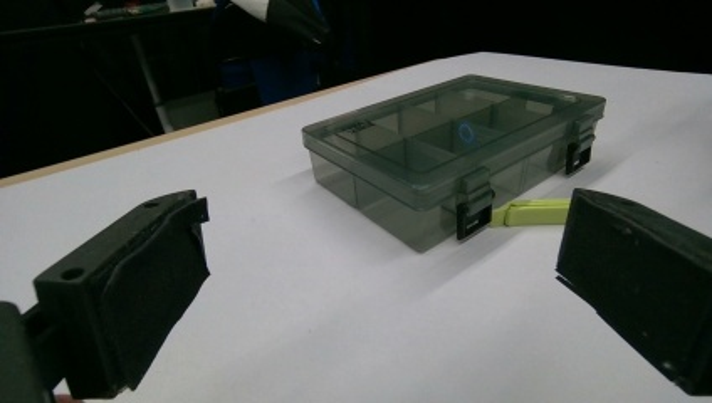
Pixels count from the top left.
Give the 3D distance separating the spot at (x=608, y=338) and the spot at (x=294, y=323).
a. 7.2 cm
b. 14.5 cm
b.
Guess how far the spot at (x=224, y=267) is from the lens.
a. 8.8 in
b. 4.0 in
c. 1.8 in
a.
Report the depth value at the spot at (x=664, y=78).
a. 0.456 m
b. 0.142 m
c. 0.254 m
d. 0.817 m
a.
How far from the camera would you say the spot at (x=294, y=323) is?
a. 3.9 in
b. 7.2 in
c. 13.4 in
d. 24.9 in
b.
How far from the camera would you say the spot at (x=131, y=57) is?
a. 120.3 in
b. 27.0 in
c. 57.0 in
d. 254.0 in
c.
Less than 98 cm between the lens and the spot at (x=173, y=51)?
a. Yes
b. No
b.
